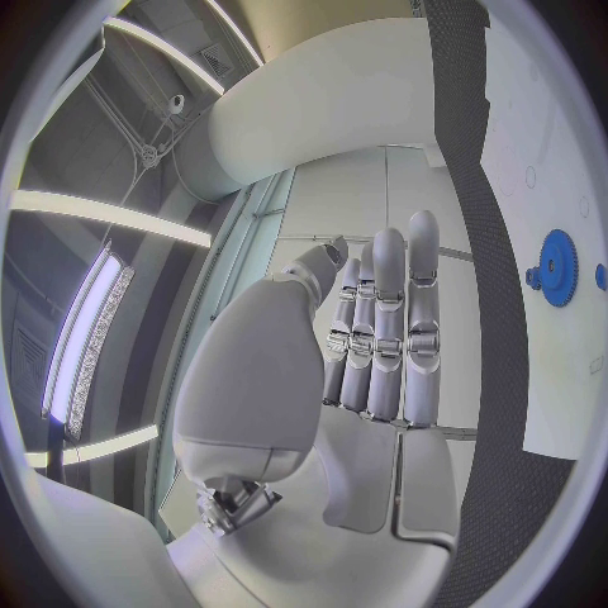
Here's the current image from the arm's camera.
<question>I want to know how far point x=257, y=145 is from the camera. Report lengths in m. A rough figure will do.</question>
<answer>Looks like 1.15 m.</answer>
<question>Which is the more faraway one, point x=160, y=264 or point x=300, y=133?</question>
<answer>point x=160, y=264</answer>
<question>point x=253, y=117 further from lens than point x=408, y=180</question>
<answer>No</answer>
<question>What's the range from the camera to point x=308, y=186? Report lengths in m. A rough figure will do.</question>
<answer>Looks like 1.54 m.</answer>
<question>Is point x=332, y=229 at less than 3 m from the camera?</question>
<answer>Yes</answer>
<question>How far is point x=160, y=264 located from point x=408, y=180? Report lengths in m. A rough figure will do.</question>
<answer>roughly 2.56 m</answer>
